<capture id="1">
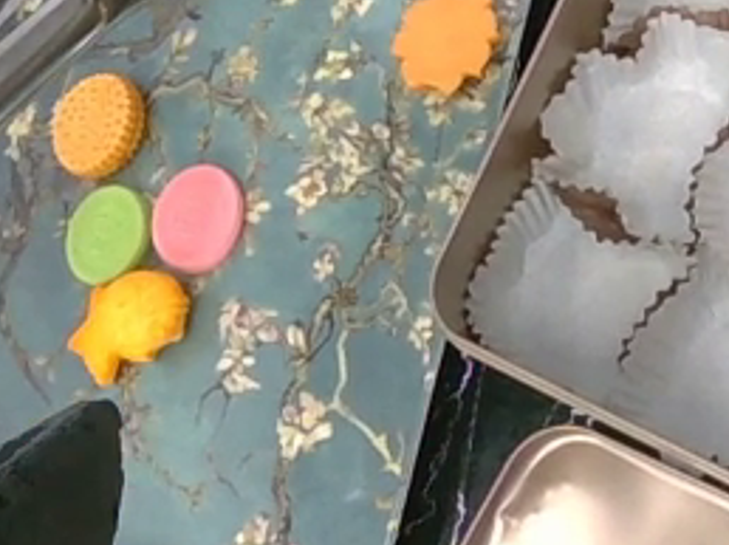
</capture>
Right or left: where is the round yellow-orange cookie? Left.
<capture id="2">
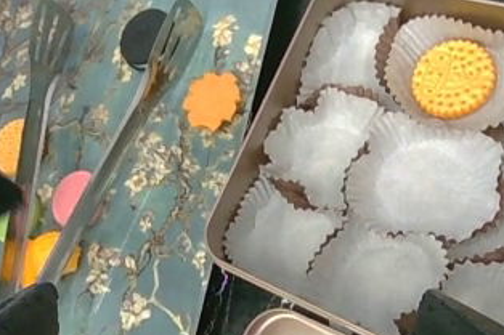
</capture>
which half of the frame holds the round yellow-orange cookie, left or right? Right.
